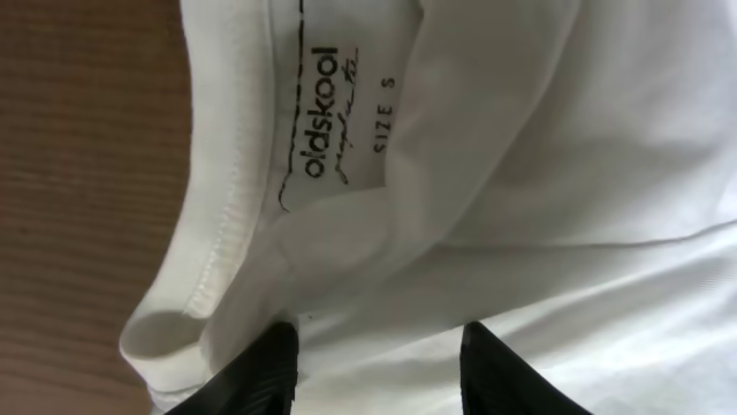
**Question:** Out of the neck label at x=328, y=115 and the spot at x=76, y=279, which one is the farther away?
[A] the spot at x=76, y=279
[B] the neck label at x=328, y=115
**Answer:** A

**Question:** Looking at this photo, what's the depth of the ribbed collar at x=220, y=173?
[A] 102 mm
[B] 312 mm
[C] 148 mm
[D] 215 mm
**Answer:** A

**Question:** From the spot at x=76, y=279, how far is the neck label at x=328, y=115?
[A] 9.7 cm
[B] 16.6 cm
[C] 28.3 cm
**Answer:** A

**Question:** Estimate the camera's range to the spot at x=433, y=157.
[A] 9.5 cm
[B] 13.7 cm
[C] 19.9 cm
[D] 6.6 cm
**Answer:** A

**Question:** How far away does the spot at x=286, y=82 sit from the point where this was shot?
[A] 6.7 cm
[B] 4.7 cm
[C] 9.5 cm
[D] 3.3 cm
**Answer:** C

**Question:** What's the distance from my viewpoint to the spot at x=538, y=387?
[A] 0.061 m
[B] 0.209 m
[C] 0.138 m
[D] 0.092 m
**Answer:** A

